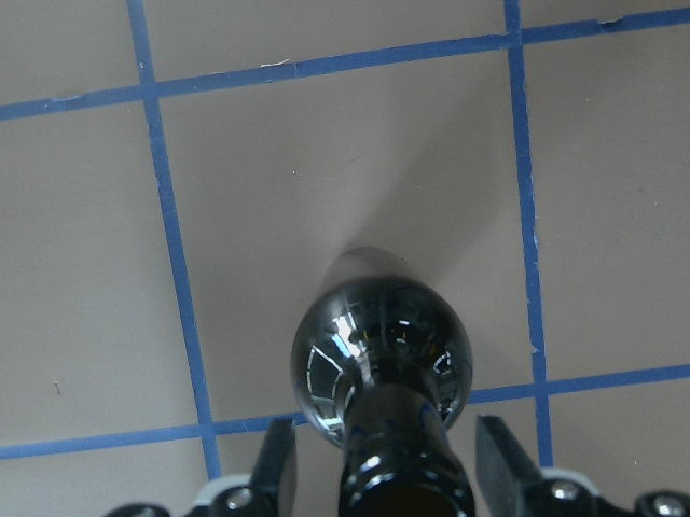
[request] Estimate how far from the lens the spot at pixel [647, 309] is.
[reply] 34.6 centimeters
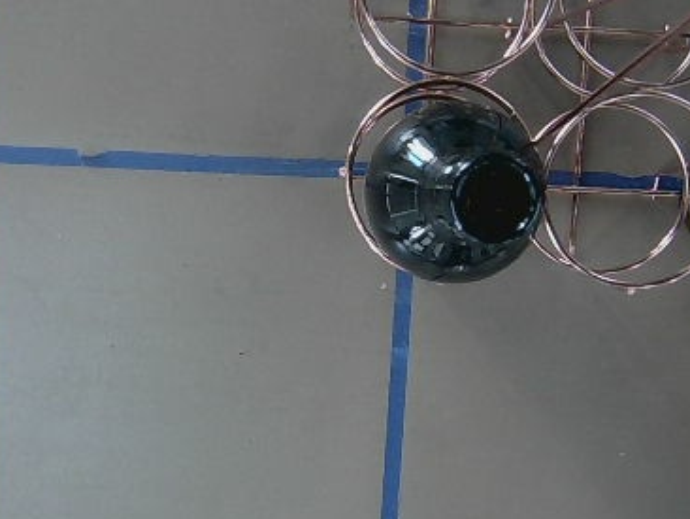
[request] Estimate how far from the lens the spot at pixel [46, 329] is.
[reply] 51.1 centimeters
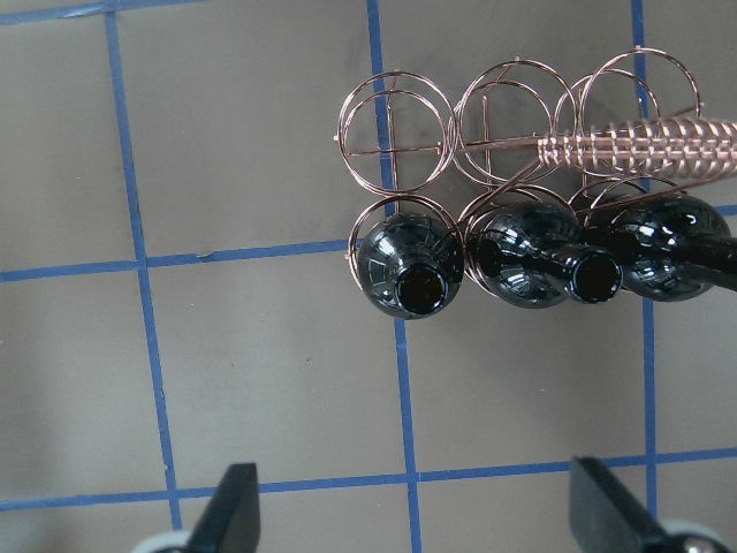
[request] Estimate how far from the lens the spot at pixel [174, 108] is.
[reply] 49.8 centimeters
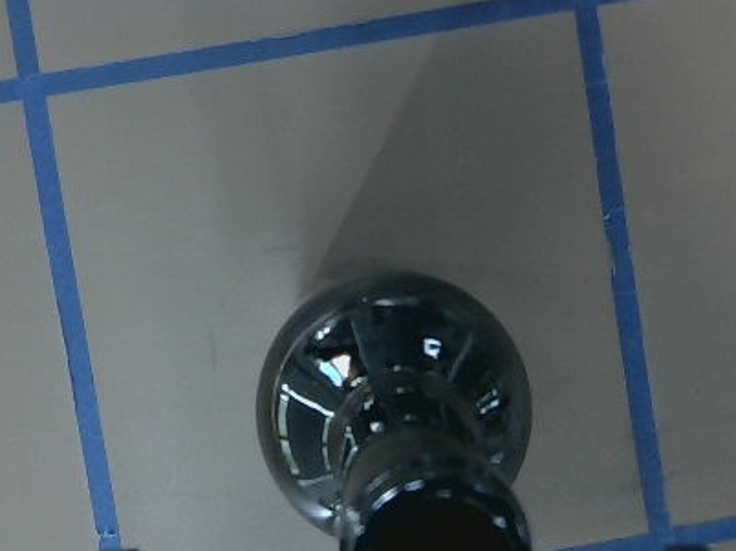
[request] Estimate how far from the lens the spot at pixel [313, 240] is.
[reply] 36.9 centimeters
